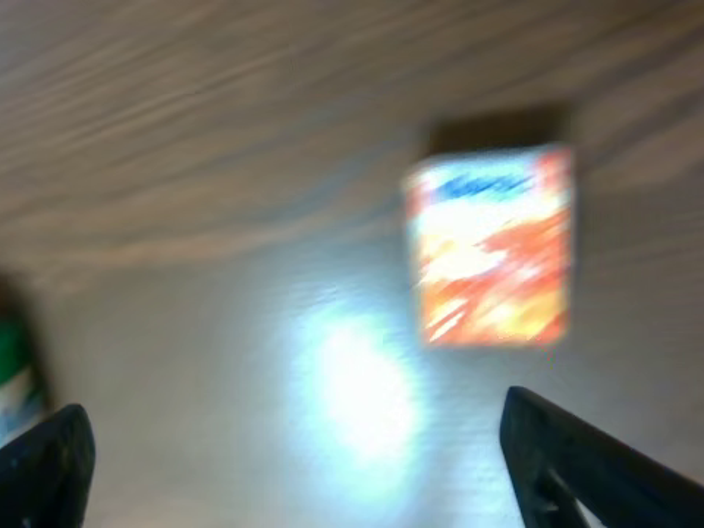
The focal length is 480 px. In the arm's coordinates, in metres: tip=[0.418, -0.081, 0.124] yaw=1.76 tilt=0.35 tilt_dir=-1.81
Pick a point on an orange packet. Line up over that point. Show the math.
Orange packet: pixel (489, 198)
Spot straight below the gripper: (380, 260)
Gap right in the picture: about 0.040 m
Gap up in the picture: about 0.035 m
Picture right, in the arm's axes = (cos(yaw), sin(yaw)) = (cos(1.76), sin(1.76)) = (-0.188, 0.982)
Picture up, in the arm's axes = (-sin(yaw), cos(yaw)) = (-0.982, -0.188)
Move = gap right * picture right + gap up * picture up = 0.040 * (-0.188, 0.982) + 0.035 * (-0.982, -0.188) = (-0.042, 0.033) m
New position = tip + move = (0.418, -0.081) + (-0.042, 0.033) = (0.376, -0.048) m
Distance to move = sqrt((-0.042)^2 + 0.033^2) = 0.053 m
Lined up to begin with (within 0.02 m)? 0.053 >= 0.02, so no
